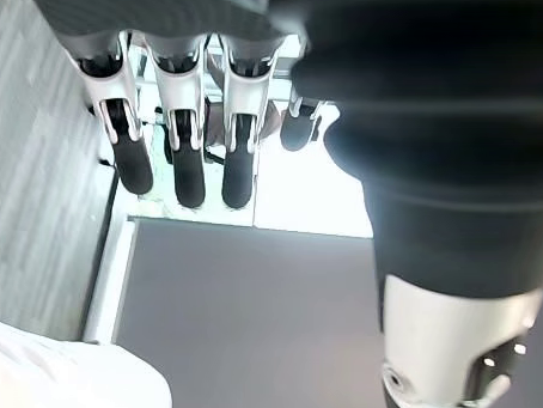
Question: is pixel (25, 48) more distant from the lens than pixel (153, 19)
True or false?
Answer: true

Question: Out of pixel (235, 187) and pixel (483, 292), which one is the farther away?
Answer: pixel (235, 187)

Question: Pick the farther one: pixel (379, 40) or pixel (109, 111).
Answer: pixel (109, 111)

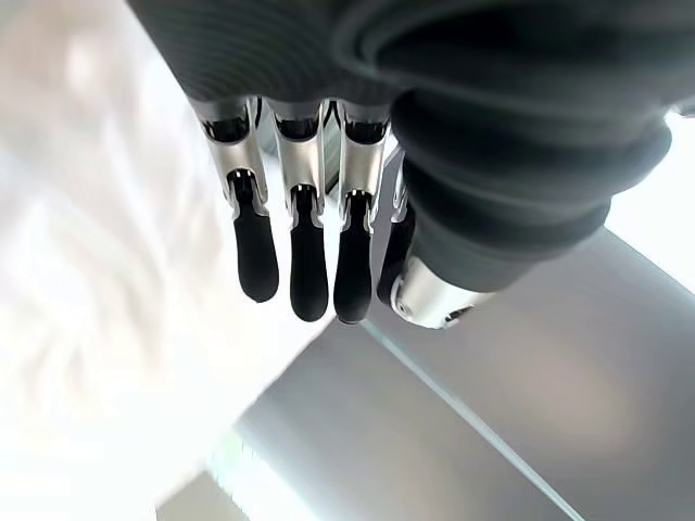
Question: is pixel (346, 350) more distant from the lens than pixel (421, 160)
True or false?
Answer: true

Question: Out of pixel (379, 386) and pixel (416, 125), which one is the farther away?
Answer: pixel (379, 386)

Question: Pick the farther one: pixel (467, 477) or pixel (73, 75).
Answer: pixel (467, 477)

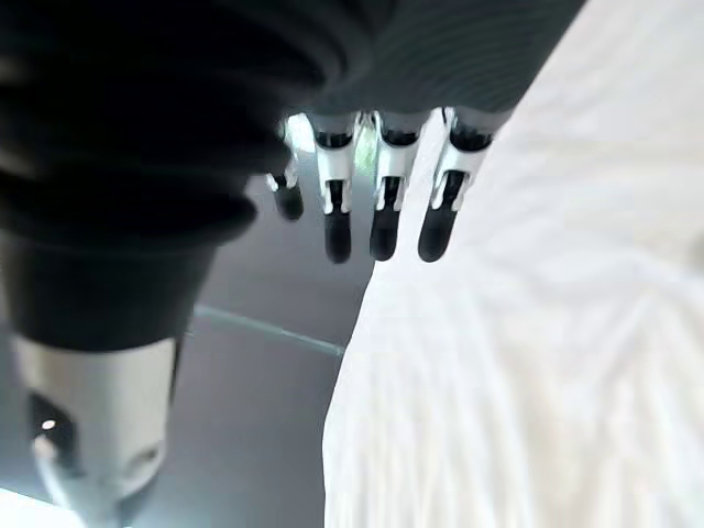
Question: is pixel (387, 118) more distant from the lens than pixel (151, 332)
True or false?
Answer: true

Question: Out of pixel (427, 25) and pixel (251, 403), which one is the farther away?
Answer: pixel (251, 403)

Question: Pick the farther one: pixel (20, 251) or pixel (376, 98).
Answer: pixel (376, 98)

